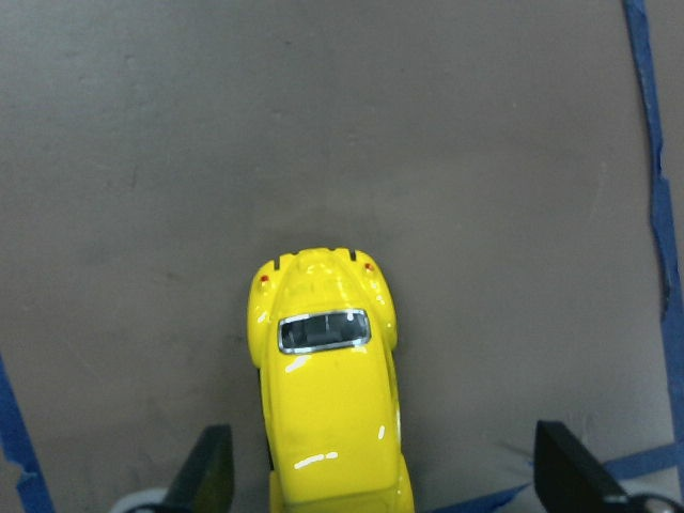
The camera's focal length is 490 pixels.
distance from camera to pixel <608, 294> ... 18.0 cm.
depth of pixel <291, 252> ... 17.0 cm.
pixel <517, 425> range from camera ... 18.4 cm.
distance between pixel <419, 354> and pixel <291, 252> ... 5.9 cm.
